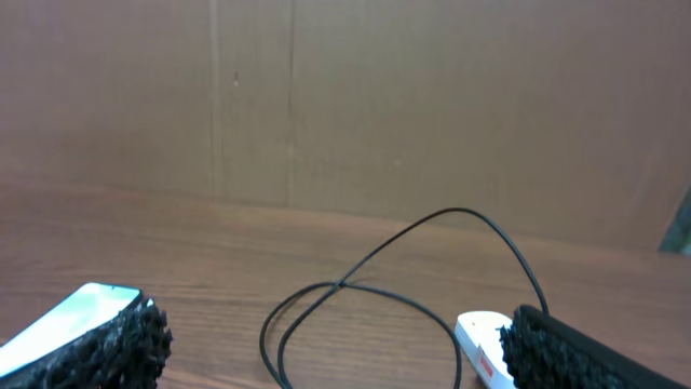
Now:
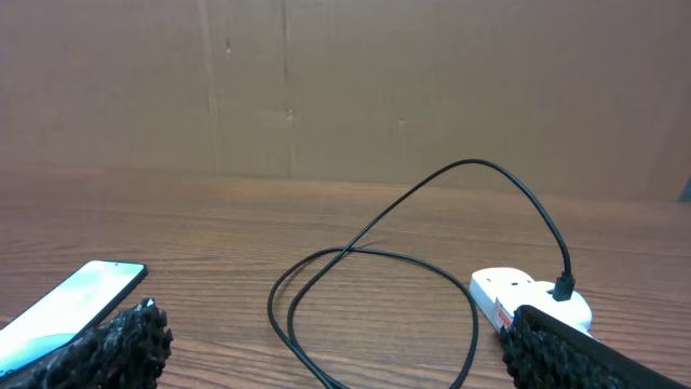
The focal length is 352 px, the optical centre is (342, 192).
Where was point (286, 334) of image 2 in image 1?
[276, 369]
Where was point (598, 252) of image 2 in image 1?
[580, 299]
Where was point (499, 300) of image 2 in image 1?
[481, 347]
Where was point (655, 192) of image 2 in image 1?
[637, 242]
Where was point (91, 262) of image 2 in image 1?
[87, 284]
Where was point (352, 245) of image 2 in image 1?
[344, 280]
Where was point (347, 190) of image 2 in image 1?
[341, 223]
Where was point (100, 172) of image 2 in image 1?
[101, 190]
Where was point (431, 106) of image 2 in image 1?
[426, 147]
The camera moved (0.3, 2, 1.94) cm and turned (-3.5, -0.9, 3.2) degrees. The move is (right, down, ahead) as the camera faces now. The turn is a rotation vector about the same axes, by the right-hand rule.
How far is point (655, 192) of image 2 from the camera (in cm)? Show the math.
Same point in image 1: (637, 242)
Lens distortion: small
Corrected for the turn = (637, 242) rotated by (3.5, 0.9, -3.2) degrees = (647, 204)
Shift in y = 204 - 192 = 12 px
Pixels from centre = 204 - 192 = 12 px
Depth = (focal length * move down - pixels from centre * move ahead) / shift = (352 * 2 - 12 * 1.94) / 12 = (704 - 23.28) / 12 = 680.72 / 12 = 56.7 cm
